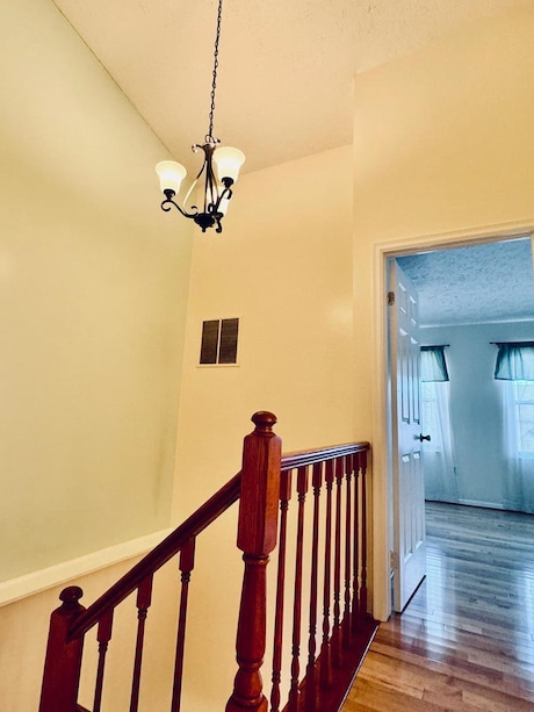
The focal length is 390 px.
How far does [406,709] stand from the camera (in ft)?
5.07

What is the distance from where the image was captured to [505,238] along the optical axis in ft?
7.28

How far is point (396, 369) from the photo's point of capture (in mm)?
2464

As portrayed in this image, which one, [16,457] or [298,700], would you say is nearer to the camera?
[298,700]

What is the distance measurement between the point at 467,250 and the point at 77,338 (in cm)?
347

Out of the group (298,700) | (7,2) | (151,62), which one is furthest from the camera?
(151,62)

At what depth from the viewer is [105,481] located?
2.96m

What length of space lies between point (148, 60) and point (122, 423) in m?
2.81

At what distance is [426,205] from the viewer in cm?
239

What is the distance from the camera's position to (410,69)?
102 inches

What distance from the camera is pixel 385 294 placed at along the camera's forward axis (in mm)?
2451

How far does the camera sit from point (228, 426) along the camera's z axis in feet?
11.1

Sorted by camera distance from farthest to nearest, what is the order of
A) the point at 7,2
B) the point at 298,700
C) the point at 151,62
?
the point at 151,62, the point at 7,2, the point at 298,700

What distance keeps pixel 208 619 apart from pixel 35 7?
4.58 m

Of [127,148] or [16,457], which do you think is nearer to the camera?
[16,457]

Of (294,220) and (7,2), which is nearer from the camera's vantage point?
(7,2)

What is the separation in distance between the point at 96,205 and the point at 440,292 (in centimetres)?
400

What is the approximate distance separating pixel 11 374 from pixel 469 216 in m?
2.86

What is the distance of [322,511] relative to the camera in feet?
8.62

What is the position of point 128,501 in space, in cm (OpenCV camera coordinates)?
(-112, 117, 315)

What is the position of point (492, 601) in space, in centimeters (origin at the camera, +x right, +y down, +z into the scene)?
(140, 152, 252)

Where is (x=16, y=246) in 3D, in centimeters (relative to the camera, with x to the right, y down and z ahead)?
(-155, -68, 236)

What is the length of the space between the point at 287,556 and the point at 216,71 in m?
3.65
